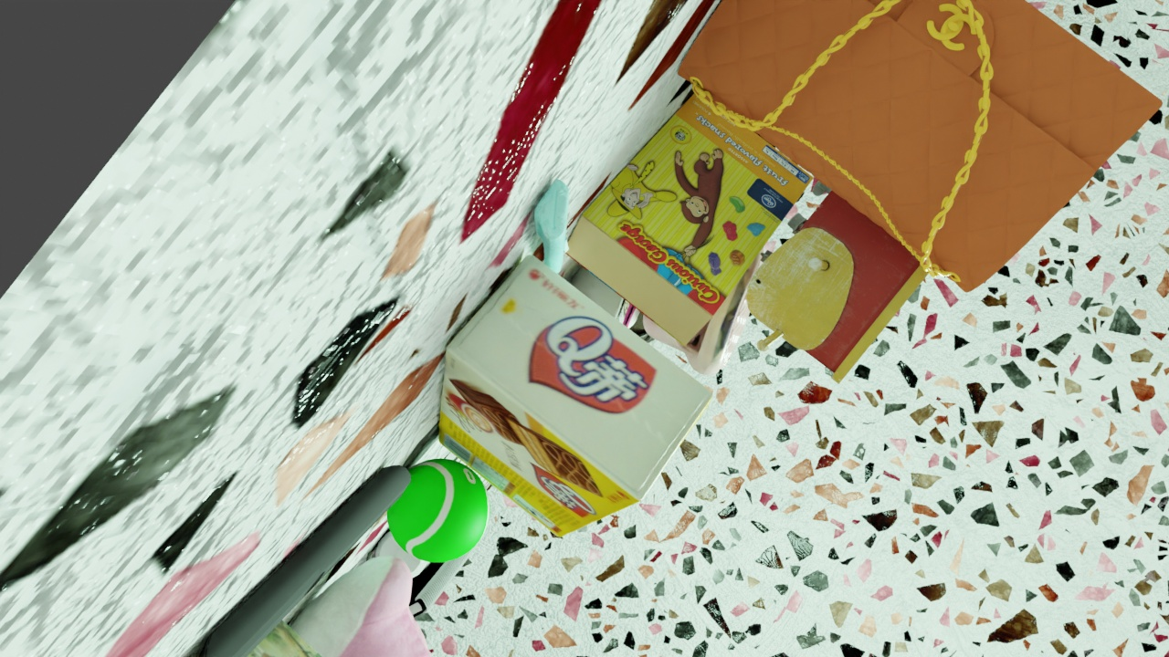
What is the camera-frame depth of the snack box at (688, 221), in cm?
49.1
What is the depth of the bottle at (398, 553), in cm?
76.6
